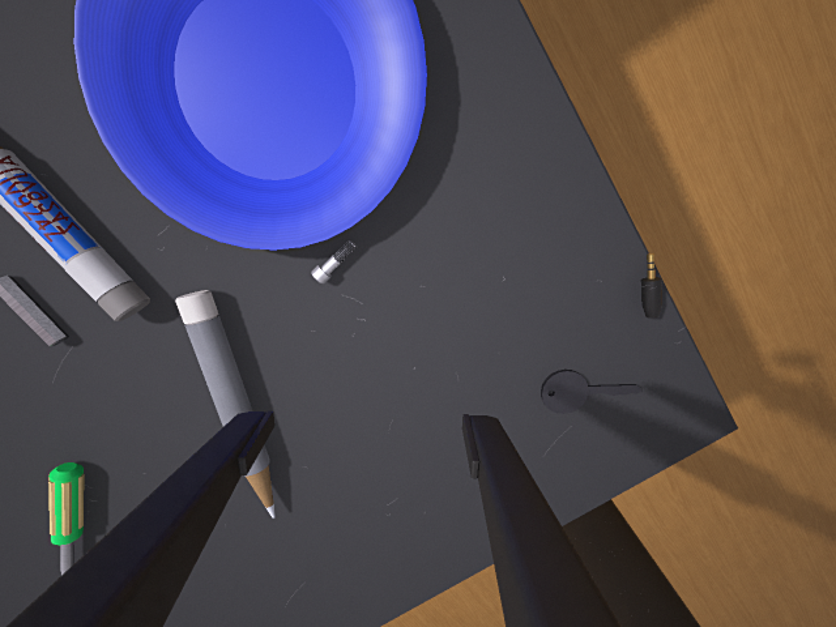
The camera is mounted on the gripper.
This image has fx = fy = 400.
Q1. How much do the fingers need to go left or right to get in line with the plug? Round it.
A1. 14 cm right

Q2. How far must I push the gripper forward so the fingertips line up with the plug? Round it.
A2. 12 cm

Q3. Given the gripper's current pointing direction, how far ahead of the fingertips is the bolt? Round it.
A3. 12 cm

Q4. What distance is the plate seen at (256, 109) from the camera at? Round it.
A4. 19 cm

Q5. Which way should you move, and how far in each direction, so you point directly at the marker seen at (67, 239)? Round it.
A5. 15 cm left and 3 cm up

Q6. Are the gripper fingertips closer than 50 cm to the driver bit seen at (30, 311)? Reply YES or NO.
A6. YES

Q7. alignment move for the screwdriver seen at (65, 510)? Round it.
A7. 19 cm left and 13 cm down

